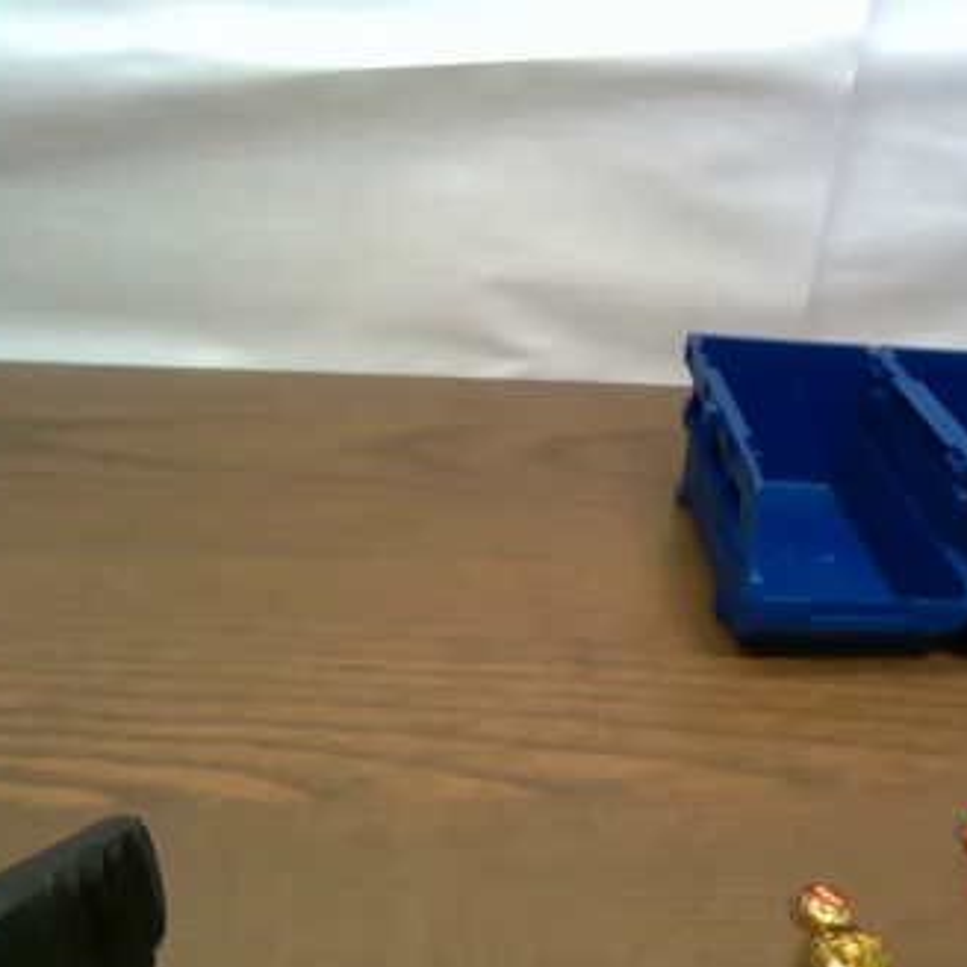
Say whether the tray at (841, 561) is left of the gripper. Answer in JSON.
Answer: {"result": false}
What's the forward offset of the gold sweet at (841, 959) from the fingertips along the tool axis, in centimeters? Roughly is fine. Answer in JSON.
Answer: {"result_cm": 11}
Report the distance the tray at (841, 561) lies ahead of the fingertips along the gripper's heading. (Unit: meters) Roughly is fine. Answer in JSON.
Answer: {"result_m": 0.34}
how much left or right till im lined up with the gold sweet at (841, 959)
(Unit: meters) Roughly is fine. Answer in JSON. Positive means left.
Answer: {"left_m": -0.06}
